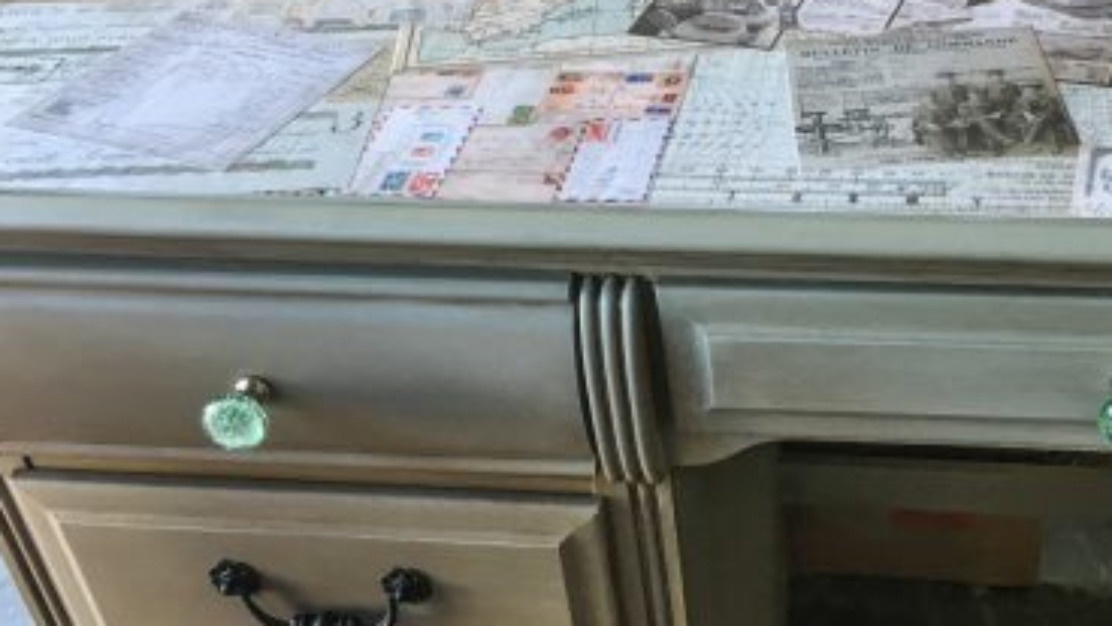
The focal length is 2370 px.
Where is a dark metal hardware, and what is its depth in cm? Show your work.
Pixel: (321, 621)
Opposite edges: (210, 582), (427, 600)
Apparent size = sqrt((427 - 210)**2 + (600 - 582)**2) = 218 px
Physical size ~ 13.4 cm
Distance from the camera = focal length * physical size / apparent size = 2370 * 13.4 / 218 = 145.7 cm
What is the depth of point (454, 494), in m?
1.429
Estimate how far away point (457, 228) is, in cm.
129.6
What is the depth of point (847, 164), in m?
1.338
